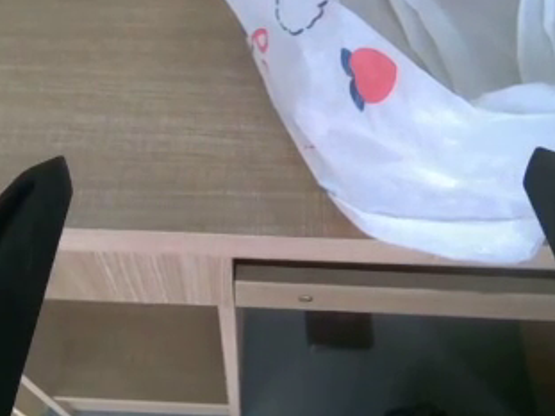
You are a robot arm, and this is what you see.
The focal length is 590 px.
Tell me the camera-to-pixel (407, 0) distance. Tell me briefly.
It's roughly 44.4 centimeters from the lens.

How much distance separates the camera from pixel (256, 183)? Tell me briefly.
It's 36.2 centimeters away.

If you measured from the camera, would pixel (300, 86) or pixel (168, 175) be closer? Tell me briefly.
Pixel (300, 86) is closer.

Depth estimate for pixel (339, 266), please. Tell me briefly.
44.2 centimeters, roughly.

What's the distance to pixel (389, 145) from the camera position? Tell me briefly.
The camera is 28.0 centimeters from pixel (389, 145).

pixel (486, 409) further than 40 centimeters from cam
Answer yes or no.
Yes.

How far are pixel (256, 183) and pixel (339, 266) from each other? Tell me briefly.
Best guess: 11.7 centimeters.

